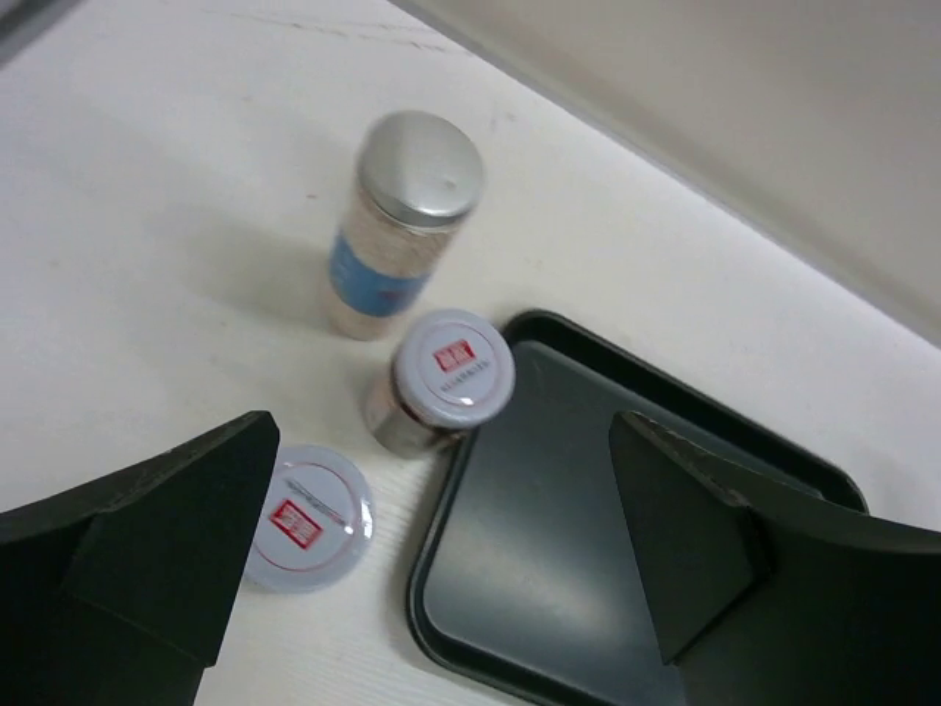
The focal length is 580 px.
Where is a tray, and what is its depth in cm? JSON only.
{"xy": [527, 603], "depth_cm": 35.6}
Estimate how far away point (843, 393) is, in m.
0.530
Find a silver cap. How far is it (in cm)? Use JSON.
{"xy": [419, 165], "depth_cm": 25.3}
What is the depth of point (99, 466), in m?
0.301
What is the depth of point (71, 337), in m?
0.317
